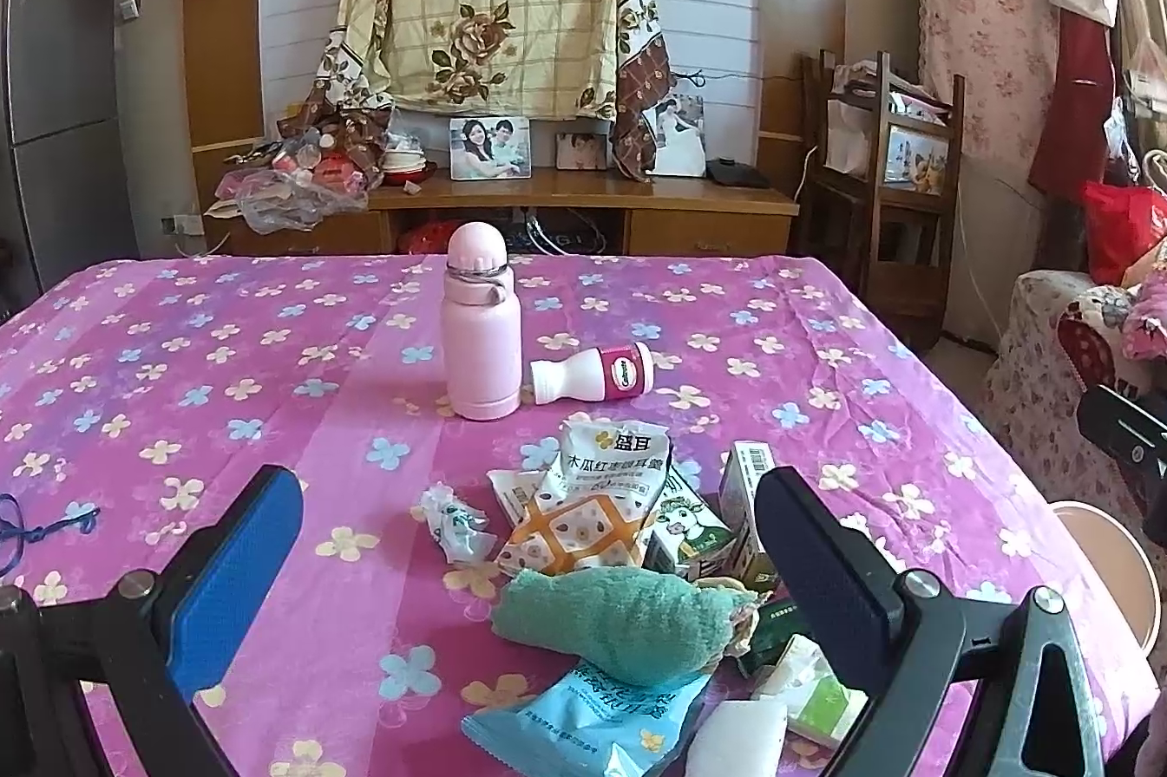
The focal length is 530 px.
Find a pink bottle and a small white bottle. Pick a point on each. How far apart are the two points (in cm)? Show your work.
Pink bottle: pixel (480, 319), depth ~ 41.7 cm
Small white bottle: pixel (595, 374), depth ~ 46.1 cm
Difference in the image plane ~ 10.8 cm
Depth difference = 46.1 - 41.7 = 4.4 cm
Straight-line distance = sqrt(difference in the image plane**2 + depth difference**2) = sqrt(10.8**2 + 4.4**2) = 11.7 cm
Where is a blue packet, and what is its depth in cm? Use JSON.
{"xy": [595, 738], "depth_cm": 15.9}
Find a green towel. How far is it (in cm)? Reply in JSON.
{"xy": [648, 628], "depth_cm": 20.2}
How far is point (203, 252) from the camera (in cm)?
181.9
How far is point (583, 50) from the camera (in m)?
1.440
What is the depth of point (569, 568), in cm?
27.3
